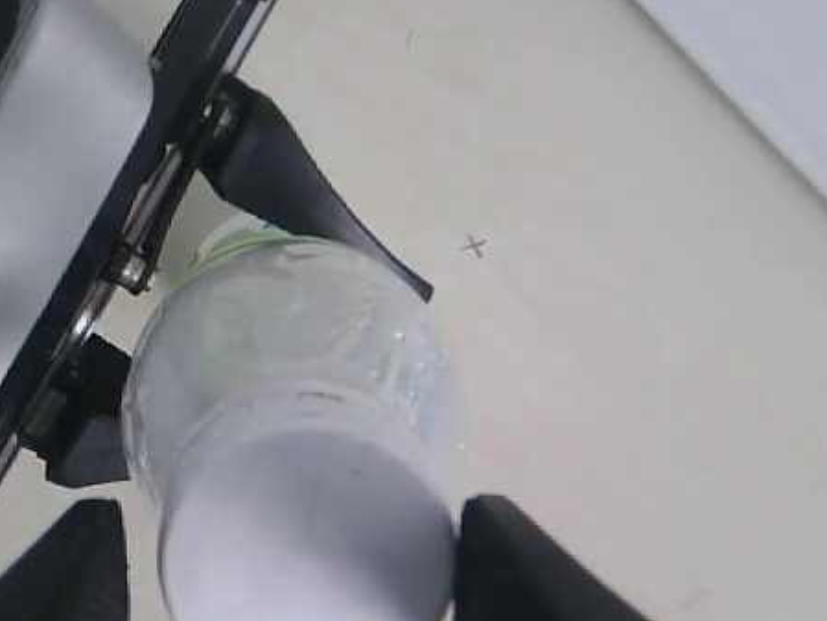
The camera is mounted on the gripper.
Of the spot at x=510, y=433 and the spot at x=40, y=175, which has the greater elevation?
spot at x=40, y=175
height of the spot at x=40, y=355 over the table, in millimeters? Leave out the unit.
128
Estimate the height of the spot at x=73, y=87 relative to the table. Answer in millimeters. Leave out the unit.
216
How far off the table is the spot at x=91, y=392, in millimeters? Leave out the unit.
121
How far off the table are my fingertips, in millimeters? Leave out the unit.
227
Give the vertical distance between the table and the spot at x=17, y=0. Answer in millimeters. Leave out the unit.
218
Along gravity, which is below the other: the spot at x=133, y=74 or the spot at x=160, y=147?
spot at x=160, y=147
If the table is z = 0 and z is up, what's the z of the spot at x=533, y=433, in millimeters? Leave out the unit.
0
